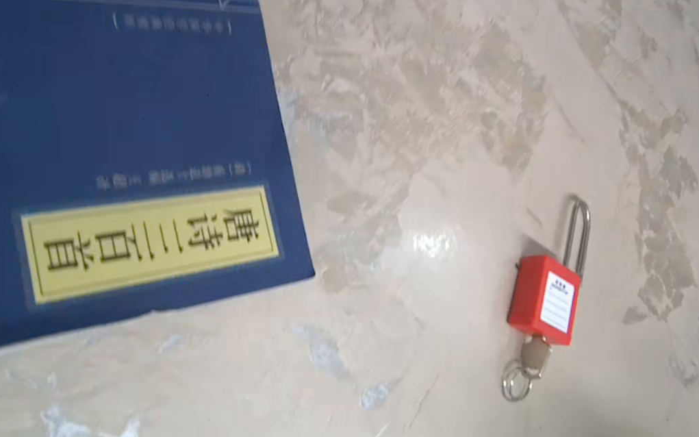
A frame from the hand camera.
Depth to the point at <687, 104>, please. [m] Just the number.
0.437
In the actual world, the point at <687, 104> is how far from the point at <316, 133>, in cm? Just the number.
39.2
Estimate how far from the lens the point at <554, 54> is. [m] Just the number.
0.346
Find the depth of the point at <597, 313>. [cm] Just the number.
34.2
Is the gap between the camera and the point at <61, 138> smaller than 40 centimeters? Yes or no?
yes
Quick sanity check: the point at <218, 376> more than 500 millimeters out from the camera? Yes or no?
no
